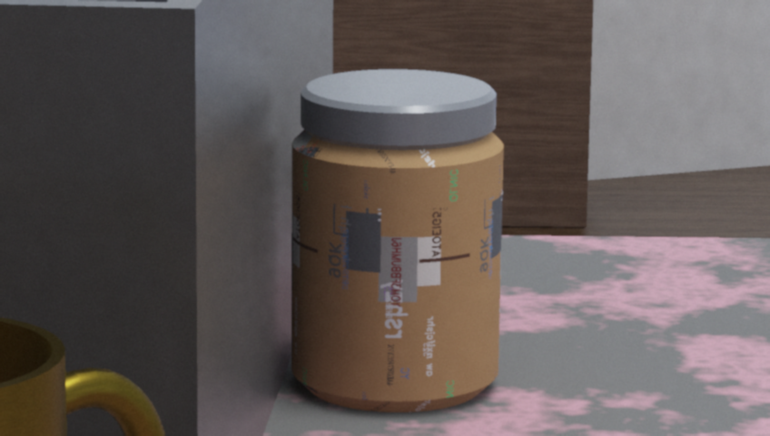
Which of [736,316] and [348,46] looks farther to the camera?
[348,46]

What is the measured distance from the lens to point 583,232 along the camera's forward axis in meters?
3.869

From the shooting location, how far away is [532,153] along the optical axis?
3.861 meters

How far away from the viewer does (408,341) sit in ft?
2.939

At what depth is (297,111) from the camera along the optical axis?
965 mm

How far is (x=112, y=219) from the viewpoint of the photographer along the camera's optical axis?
710mm

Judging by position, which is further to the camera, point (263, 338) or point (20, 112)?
point (263, 338)

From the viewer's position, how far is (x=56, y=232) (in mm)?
712

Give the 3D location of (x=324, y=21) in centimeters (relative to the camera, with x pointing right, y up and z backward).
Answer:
(-2.4, 7.9, -106.2)

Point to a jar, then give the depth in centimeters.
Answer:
(396, 240), 88.7 centimeters

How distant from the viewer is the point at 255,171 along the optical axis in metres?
0.840

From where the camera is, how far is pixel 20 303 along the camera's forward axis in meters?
0.718

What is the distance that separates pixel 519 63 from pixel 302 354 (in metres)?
2.932

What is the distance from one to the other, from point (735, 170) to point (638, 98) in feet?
0.699

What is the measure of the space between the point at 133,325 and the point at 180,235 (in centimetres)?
2.9

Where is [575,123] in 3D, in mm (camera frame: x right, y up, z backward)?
(277, 137, -3850)

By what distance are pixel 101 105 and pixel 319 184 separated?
7.85 inches

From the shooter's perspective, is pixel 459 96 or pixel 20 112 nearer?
pixel 20 112
